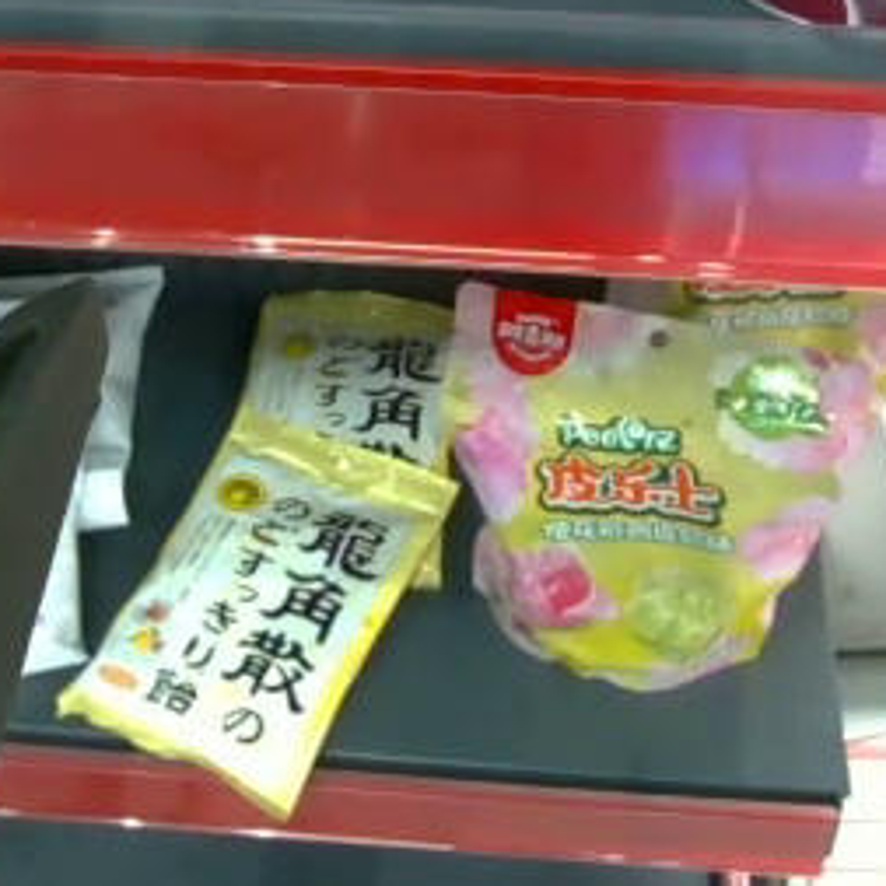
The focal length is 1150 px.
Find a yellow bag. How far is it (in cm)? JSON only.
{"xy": [232, 653], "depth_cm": 55.7}
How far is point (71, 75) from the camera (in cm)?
23.0
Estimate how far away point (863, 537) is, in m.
1.15
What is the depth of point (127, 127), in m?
0.23
